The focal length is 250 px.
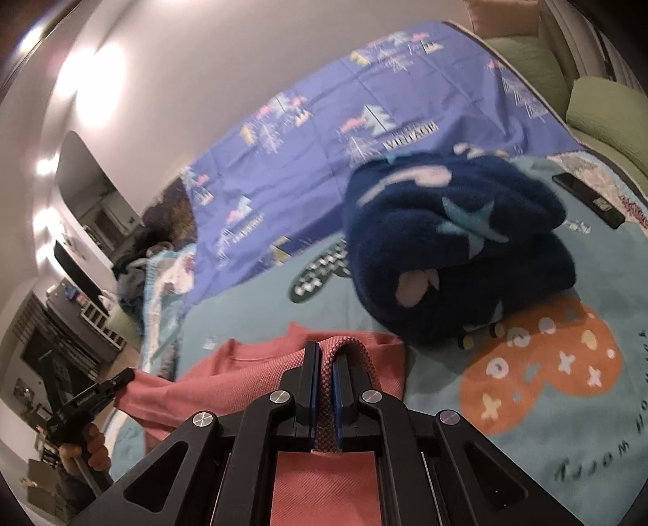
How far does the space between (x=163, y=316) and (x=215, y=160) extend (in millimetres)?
761

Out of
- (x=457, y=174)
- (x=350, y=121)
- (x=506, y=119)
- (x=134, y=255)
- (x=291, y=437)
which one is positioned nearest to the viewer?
(x=291, y=437)

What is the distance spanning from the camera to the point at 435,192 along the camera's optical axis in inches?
6.28

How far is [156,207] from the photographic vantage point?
44.44 inches

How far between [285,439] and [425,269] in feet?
0.465

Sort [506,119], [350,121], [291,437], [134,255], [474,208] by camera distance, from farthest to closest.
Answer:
[134,255] > [350,121] > [506,119] > [474,208] > [291,437]

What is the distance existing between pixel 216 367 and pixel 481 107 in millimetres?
902

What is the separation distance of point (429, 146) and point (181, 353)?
84.7 centimetres

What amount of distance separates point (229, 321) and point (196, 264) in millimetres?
726

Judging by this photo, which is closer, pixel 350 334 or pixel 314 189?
pixel 350 334

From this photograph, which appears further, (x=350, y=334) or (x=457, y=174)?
(x=350, y=334)

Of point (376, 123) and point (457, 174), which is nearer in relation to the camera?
point (457, 174)

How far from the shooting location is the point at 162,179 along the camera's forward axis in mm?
1220

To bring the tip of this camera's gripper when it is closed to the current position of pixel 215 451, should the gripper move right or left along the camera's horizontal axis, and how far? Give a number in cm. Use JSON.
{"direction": "left", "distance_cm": 3.5}

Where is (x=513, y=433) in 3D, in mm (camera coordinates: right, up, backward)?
(124, -99, -107)

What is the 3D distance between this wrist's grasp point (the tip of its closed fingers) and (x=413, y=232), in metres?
0.095

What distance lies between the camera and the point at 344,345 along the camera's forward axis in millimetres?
117

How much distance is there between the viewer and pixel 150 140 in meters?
1.038

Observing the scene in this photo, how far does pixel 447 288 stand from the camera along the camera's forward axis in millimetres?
173

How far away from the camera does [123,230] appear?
9.511ft

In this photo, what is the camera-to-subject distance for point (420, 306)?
17.8 centimetres

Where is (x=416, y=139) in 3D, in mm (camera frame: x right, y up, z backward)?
(246, 392, -562)

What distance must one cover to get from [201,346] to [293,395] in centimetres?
42.2

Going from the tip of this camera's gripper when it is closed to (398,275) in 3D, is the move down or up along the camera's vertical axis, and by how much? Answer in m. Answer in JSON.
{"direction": "up", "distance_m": 0.042}

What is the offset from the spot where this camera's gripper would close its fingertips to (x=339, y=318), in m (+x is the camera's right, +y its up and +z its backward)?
(0.014, -0.002, -0.149)

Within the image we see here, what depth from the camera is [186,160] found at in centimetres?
112.7

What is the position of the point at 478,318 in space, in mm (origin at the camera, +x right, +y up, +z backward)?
(117, -26, -166)
